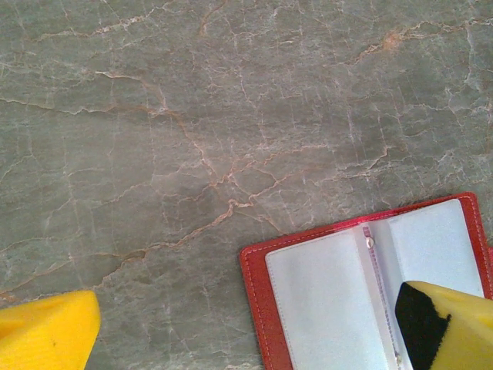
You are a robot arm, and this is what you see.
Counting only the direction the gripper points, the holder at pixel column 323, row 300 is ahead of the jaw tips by 5.9 cm.
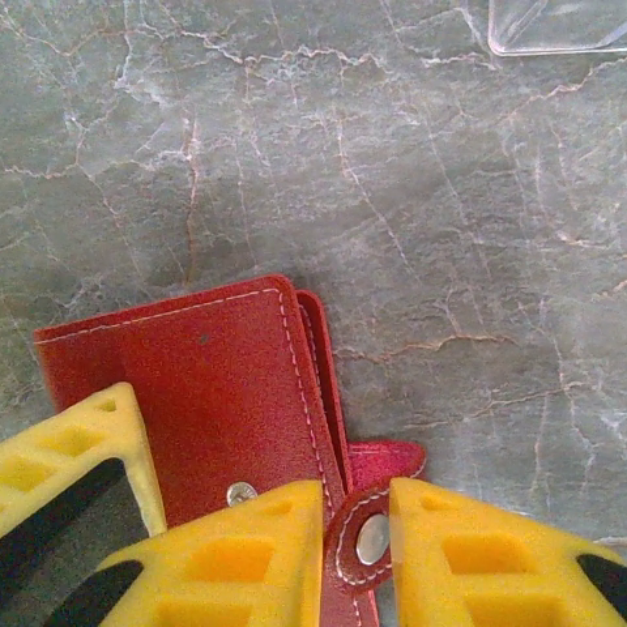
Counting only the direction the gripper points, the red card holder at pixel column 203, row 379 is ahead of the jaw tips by 3.5 cm.
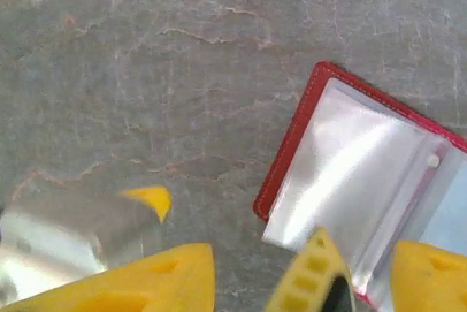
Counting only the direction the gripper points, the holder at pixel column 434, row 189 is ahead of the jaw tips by 10.9 cm.
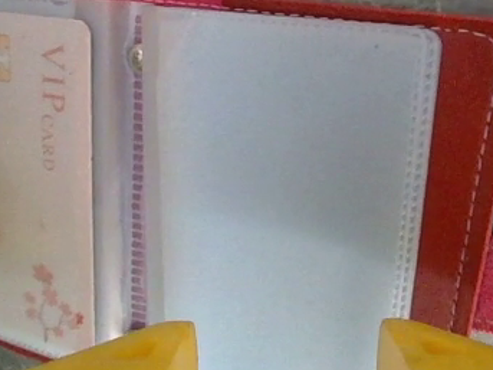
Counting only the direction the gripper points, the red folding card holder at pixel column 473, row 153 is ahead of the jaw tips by 2.4 cm.
